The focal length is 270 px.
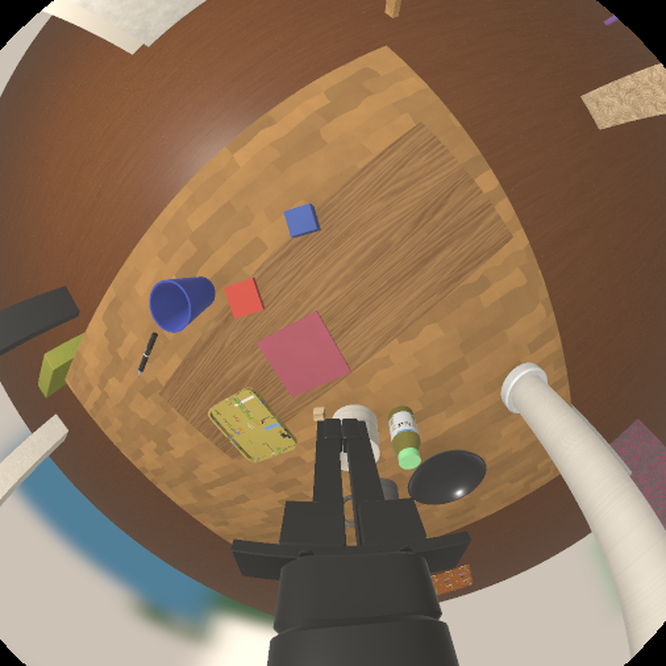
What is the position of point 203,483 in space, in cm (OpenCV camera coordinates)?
(-31.4, 36.4, 54.0)

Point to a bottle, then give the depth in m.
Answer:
(404,437), 0.348 m

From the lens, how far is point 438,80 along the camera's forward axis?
0.709 m

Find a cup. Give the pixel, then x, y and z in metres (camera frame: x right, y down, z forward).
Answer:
[175, 303], at (-0.225, -0.045, 0.346)

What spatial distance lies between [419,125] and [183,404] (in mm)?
597

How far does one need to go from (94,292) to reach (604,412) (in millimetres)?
3312

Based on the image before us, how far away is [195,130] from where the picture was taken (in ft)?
2.760

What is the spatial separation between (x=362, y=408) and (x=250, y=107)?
1168 mm

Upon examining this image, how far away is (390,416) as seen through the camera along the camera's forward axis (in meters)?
0.412

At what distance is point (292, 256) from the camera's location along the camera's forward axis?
0.350 m

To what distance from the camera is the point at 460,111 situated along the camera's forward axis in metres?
0.752

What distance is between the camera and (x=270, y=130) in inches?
11.52

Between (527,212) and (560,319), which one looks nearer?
(527,212)

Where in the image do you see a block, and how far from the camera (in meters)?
[302,220], 0.302 meters

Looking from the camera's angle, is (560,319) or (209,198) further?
(560,319)

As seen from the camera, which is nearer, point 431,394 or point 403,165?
point 403,165

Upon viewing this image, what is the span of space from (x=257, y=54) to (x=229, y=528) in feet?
5.819

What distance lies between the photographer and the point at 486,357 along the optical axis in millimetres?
378

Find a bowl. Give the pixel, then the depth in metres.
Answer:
(446,477), 0.464 metres

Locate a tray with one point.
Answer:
(252, 425)

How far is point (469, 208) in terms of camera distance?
30.8 cm

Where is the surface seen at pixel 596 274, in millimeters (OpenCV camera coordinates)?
(1322, -311, 892)

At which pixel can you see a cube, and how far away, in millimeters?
(319, 413), 413 millimeters
